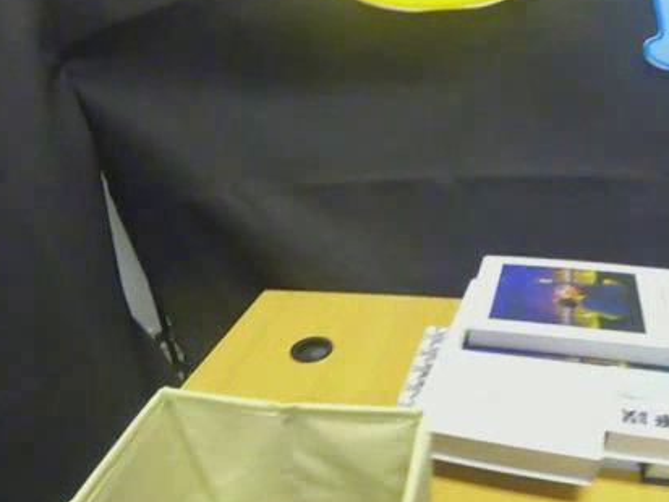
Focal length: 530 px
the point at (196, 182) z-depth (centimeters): 86
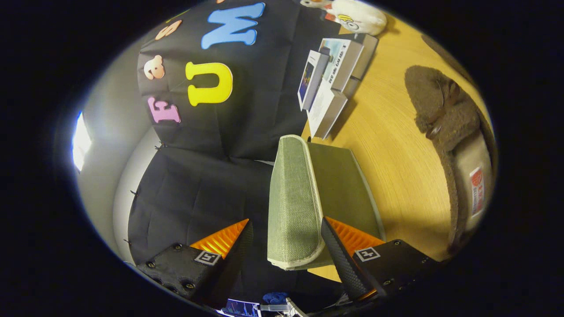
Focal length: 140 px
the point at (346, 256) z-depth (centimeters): 7
